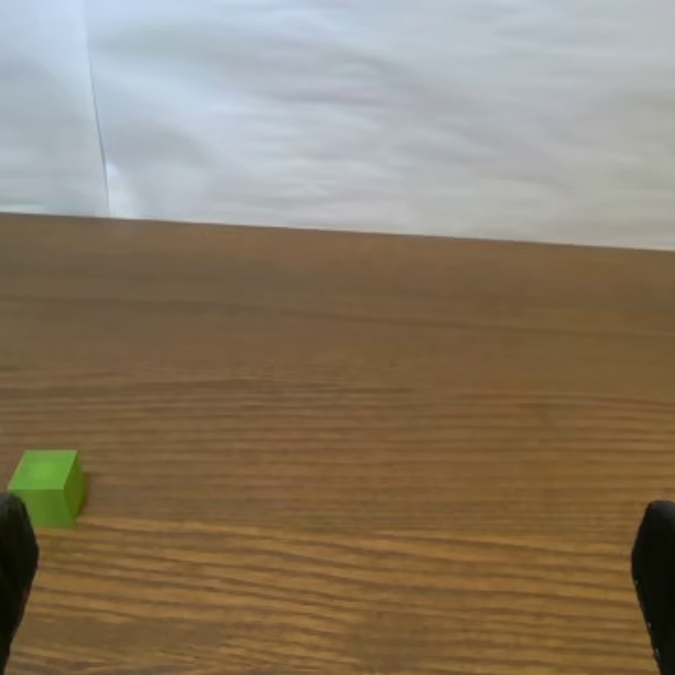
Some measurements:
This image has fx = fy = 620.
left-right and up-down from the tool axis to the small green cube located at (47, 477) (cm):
left by 14.0, down by 12.3
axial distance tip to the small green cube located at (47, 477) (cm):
15.4
